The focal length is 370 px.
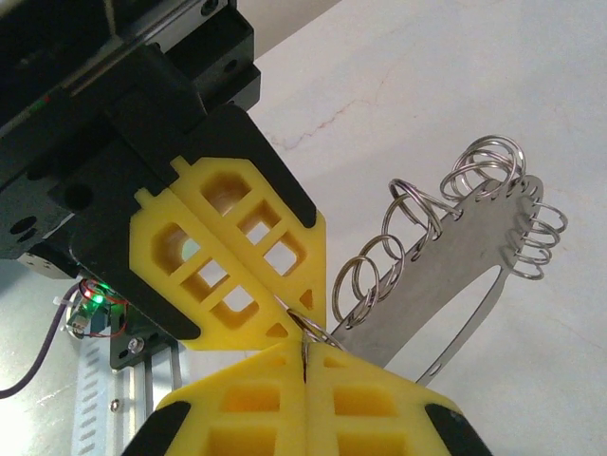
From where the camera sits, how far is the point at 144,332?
0.334m

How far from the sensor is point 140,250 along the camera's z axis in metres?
0.087

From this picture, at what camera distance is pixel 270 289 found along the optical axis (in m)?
0.101

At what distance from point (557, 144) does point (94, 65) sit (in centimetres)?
28.6

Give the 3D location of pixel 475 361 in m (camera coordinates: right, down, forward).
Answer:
(0.101, 0.077, 0.215)

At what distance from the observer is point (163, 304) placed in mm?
91

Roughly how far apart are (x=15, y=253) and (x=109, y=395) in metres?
0.277

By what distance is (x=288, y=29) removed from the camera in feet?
1.818

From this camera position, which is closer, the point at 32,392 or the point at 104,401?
the point at 104,401

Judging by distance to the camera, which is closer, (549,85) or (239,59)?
(239,59)

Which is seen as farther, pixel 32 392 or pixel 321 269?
pixel 32 392

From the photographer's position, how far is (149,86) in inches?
3.26

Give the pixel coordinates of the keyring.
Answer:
(446, 271)

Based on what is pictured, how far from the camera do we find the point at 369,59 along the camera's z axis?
400 mm

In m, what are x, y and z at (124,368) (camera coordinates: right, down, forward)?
(-0.161, 0.127, 0.336)

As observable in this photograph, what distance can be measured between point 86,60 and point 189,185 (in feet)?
0.117

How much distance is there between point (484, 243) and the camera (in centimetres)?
14.2

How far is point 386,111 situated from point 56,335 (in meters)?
0.421
